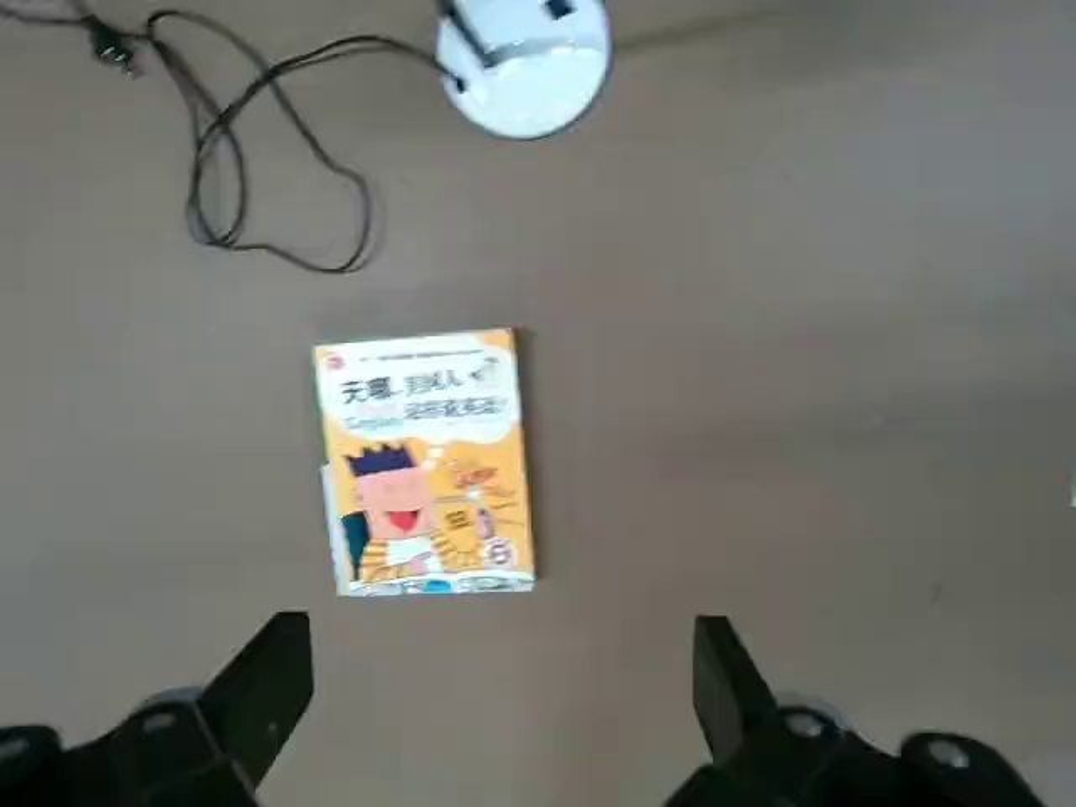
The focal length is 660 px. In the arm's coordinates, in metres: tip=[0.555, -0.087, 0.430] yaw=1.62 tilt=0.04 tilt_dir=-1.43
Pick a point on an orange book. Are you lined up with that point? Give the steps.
Orange book: at (424, 471)
Where the gripper would land: (561, 405)
Gap right in the picture ~ -0.122 m
Gap up in the picture ~ -0.058 m
Picture right, in the arm's axes = (cos(yaw), sin(yaw)) = (cos(1.62), sin(1.62)) = (-0.049, 0.999)
Picture up, in the arm's axes = (-sin(yaw), cos(yaw)) = (-0.999, -0.049)
Move = gap right * picture right + gap up * picture up = -0.122 * (-0.049, 0.999) + (-0.058) * (-0.999, -0.049) = (0.064, -0.119) m
Target = tip + move = (0.555, -0.087) + (0.064, -0.119) = (0.619, -0.206) m
Distance to move = sqrt(0.064**2 + (-0.119)**2) = 0.135 m
Lined up (within 0.02 m)? 0.135 >= 0.02, so no
